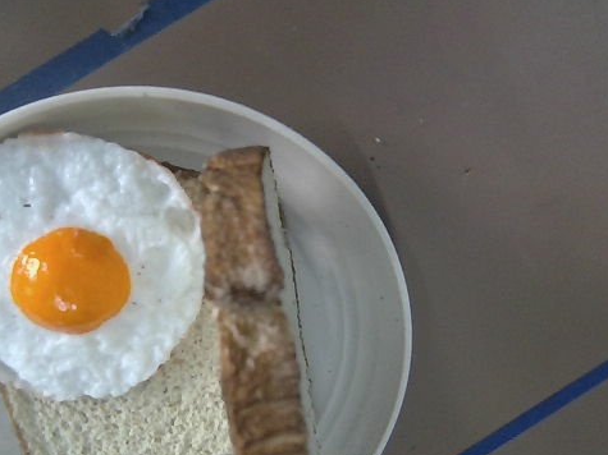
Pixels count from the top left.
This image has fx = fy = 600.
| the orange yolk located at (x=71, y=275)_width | 3.5 cm |
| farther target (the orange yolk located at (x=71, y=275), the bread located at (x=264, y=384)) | the orange yolk |
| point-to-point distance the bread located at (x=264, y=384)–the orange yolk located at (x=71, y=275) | 8.8 cm |
